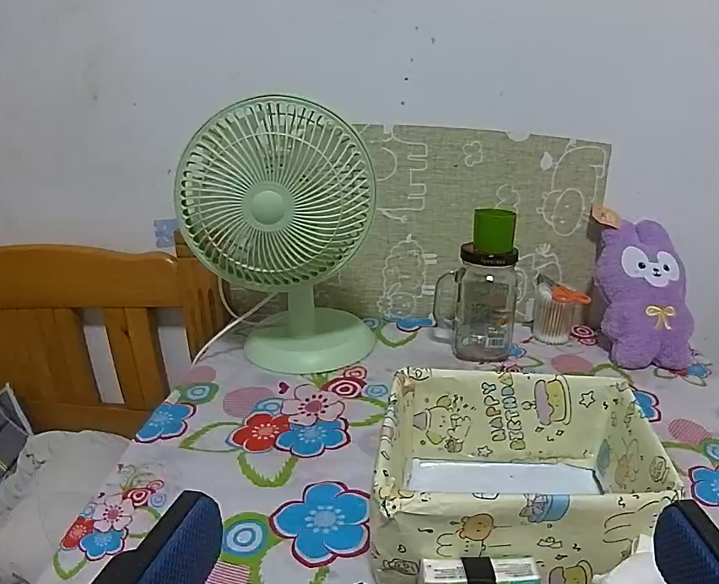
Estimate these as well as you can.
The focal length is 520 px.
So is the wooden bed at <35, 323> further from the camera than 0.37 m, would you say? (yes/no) Yes
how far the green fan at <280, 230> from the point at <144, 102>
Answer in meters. Looks like 0.40 m.
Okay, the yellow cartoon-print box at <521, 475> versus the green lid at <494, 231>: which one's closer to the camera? The nearer one is the yellow cartoon-print box.
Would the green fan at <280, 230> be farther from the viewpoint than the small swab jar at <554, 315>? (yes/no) No
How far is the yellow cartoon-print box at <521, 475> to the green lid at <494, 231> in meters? Around 0.30 m.
